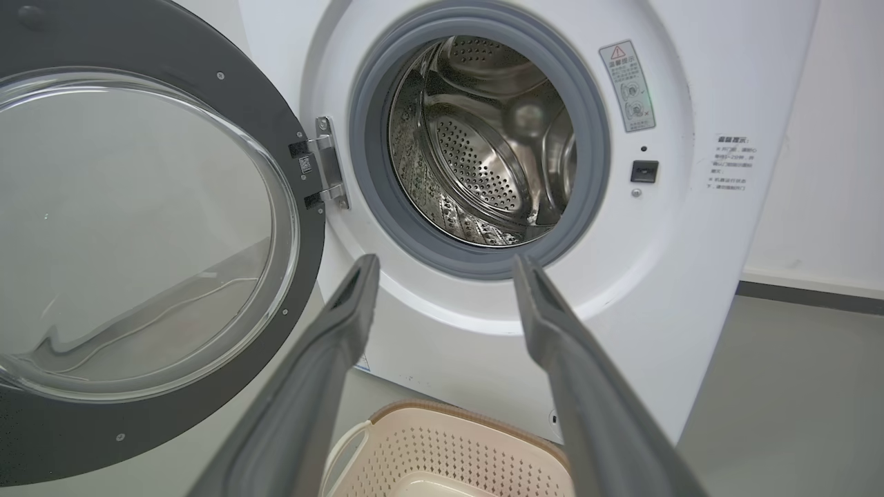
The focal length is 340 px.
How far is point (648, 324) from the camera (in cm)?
38.7
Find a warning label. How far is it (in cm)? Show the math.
Position in the image: (627, 85)
Opposite edges: (615, 44), (643, 129)
Apparent size = √((643 - 615)² + (129 - 44)²) = 89 px
Physical size ≈ 8.1 cm
Distance from the camera = focal length · physical size / apparent size = 340 · 8.1 / 89 = 30.9 cm
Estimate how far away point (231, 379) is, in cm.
44.7
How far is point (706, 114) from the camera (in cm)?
27.9
